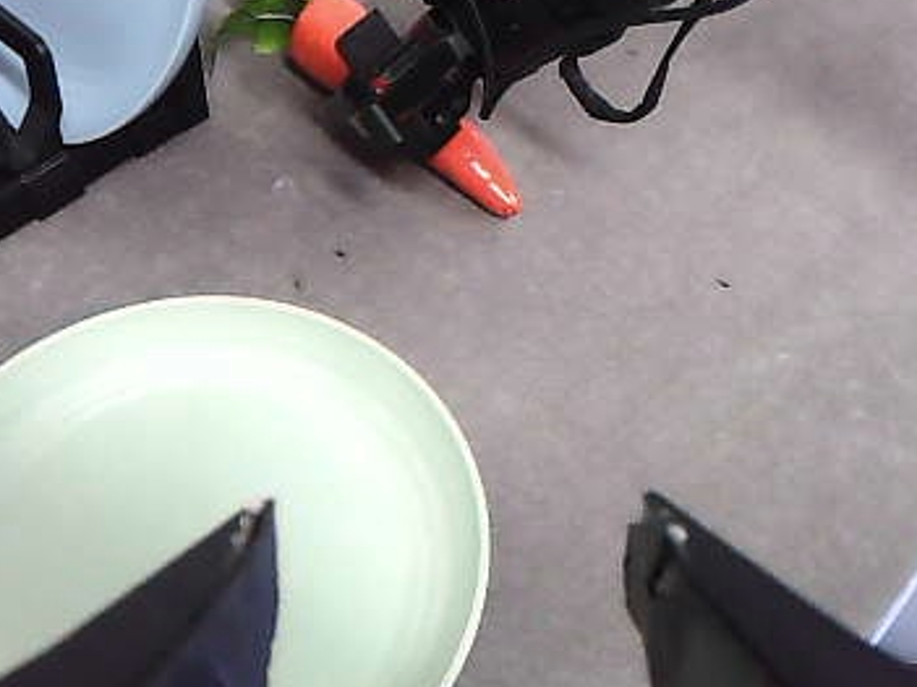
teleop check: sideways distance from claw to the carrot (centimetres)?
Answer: right: 0.9 centimetres
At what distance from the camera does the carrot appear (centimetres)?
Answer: about 52.9 centimetres
